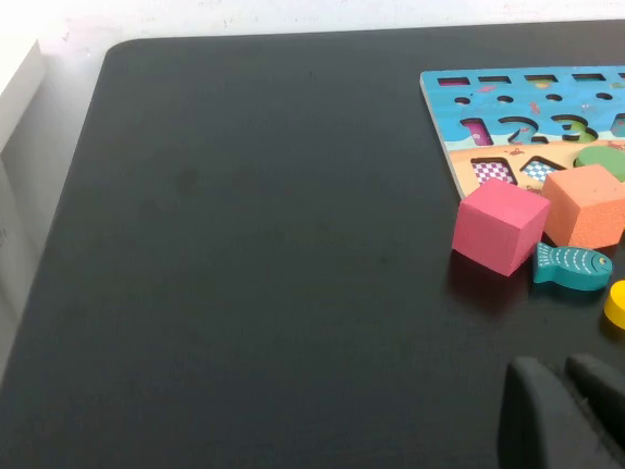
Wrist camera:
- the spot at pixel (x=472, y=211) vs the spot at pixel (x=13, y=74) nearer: spot at pixel (x=472, y=211)
